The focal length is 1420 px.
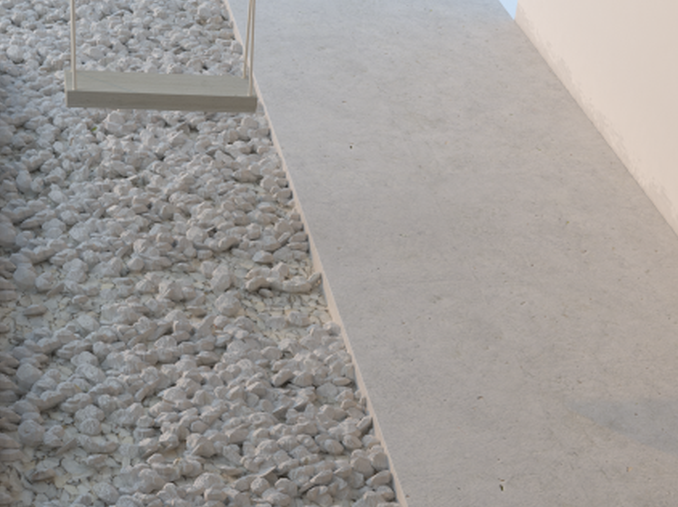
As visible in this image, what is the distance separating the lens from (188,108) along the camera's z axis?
3664mm

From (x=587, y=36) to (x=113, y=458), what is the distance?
2.53m

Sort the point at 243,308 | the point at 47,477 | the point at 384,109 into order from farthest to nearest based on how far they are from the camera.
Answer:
the point at 384,109, the point at 243,308, the point at 47,477

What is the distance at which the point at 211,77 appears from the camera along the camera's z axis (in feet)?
12.3

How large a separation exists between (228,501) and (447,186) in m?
1.62

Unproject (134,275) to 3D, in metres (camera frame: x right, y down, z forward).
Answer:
(-0.52, 0.06, 3.72)

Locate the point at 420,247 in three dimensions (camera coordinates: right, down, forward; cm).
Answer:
(22, -1, 390)

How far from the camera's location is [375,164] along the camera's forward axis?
4339mm

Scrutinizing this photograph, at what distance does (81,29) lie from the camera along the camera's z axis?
5.07m

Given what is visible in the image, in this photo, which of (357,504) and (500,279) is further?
(500,279)

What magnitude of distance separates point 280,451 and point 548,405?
667mm

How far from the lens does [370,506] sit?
2949 millimetres

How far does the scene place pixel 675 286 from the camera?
12.7 feet

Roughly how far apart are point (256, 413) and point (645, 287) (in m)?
1.24

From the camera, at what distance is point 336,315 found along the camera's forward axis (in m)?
3.58

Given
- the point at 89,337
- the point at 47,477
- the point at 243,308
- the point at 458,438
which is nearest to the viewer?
the point at 47,477

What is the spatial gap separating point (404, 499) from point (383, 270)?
97cm

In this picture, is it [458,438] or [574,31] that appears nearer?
[458,438]

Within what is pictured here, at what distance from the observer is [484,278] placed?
3792 millimetres

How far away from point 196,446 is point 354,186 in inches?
53.0

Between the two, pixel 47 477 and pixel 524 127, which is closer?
pixel 47 477

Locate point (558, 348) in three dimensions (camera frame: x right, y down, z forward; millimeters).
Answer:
(542, 232, 3513)

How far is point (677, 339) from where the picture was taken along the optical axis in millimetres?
3617
